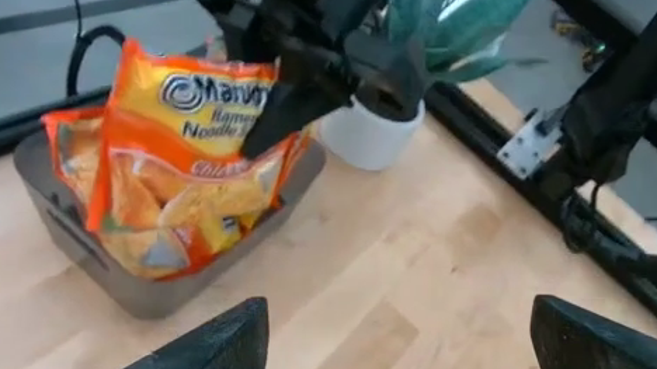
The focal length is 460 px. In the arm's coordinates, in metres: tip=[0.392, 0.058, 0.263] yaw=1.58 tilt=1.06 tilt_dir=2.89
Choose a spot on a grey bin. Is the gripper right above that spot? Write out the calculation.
Grey bin: pixel (120, 288)
Spot straight below the gripper: below the picture
Error right in the picture ≈ -0.091 m
Error up in the picture ≈ 0.114 m
Picture right, in the arm's axes = (cos(yaw), sin(yaw)) = (cos(1.58), sin(1.58)) = (-0.009, 1.000)
Picture up, in the arm's axes = (-sin(yaw), cos(yaw)) = (-1.000, -0.009)
Move = error right × picture right + error up × picture up = -0.091 × (-0.009, 1.000) + 0.114 × (-1.000, -0.009) = (-0.113, -0.092) m
New position = tip + move = (0.392, 0.058) + (-0.113, -0.092) = (0.279, -0.034) m
Distance to move = √((-0.113)² + (-0.092)²) = 0.146 m
Lined up (within 0.02 m)? 0.146 ≥ 0.02, so no
